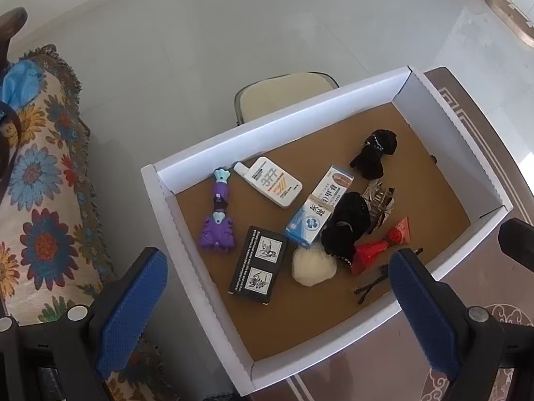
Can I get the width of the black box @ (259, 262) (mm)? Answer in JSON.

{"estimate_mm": 58}

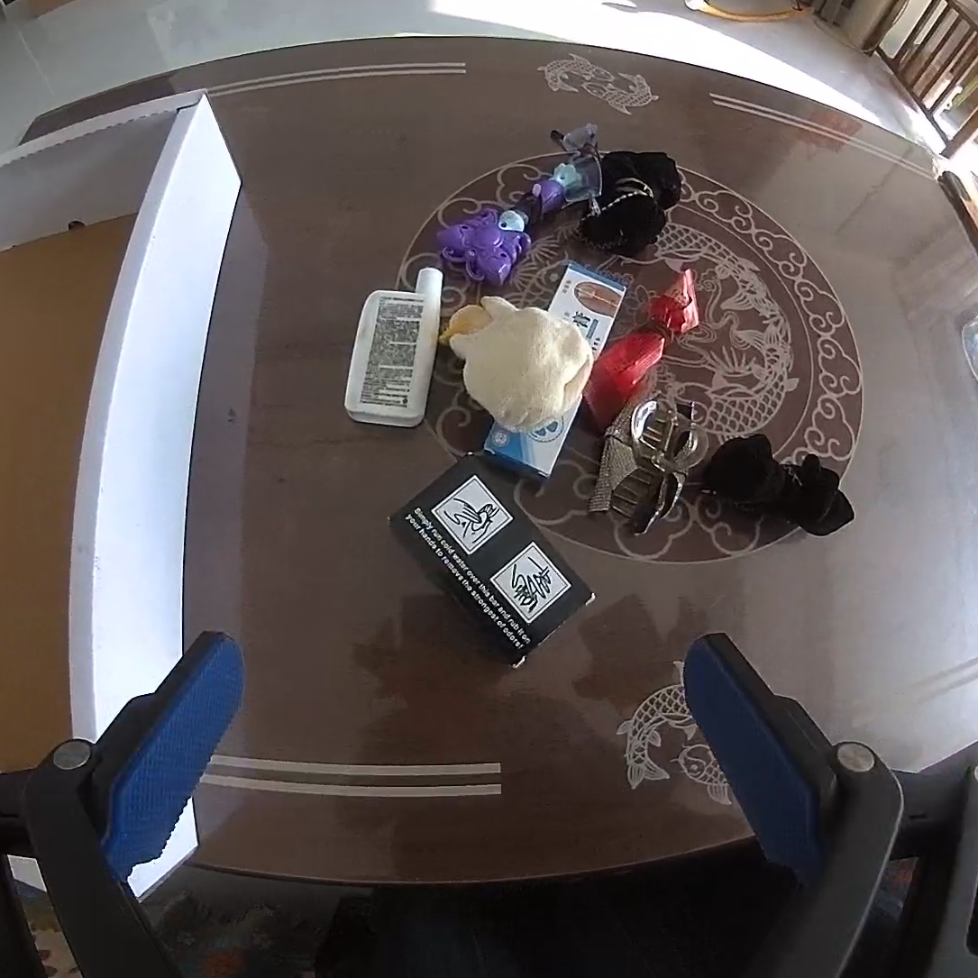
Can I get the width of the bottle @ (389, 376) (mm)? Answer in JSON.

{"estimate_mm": 50}

